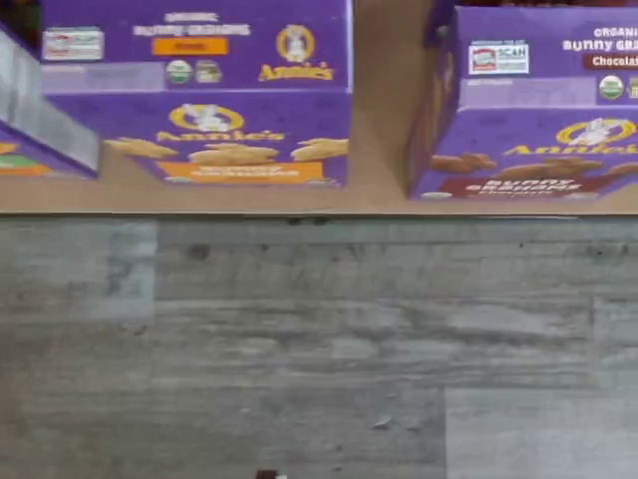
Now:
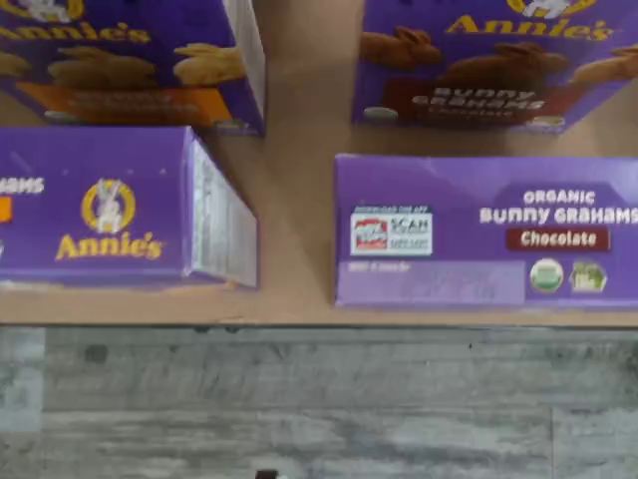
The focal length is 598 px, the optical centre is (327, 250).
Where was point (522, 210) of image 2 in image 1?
[593, 41]
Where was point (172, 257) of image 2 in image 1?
[340, 80]
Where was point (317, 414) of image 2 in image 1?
[387, 303]
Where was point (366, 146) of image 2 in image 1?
[435, 63]
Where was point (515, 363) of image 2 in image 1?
[560, 260]
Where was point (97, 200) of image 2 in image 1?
[287, 39]
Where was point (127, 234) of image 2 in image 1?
[308, 63]
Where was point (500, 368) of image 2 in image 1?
[547, 264]
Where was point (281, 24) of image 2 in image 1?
out of view
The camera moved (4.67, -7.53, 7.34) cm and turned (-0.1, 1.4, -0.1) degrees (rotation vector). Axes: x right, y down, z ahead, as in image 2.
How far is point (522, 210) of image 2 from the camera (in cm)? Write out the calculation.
Match in image 1: (593, 41)
Lens distortion: small
Without the rotation = (593, 41) rotated by (0.1, -1.4, 0.1) degrees = (576, 42)
Parallax in y = 42 − 210 = -168 px
Pixels from centre = 42 − 250 = -208 px
Depth = (focal length × move down − pixels from centre × move ahead) / parallax = (598 × (-7.53) − (-208) × 7.34) / (-168) = (-4502.94 − (-1526.72)) / (-168) = -2976.22 / (-168) = 17.7 cm
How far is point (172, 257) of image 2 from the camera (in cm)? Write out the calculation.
Match in image 1: (340, 80)
Lens distortion: small
Without the rotation = (340, 80) rotated by (0.1, -1.4, 0.1) degrees = (326, 79)
Parallax in y = 79 − 257 = -178 px
Pixels from centre = 79 − 250 = -171 px
Depth = (focal length × move down − pixels from centre × move ahead) / parallax = (598 × (-7.53) − (-171) × 7.34) / (-178) = (-4502.94 − (-1255.14)) / (-178) = -3247.8 / (-178) = 18.2 cm
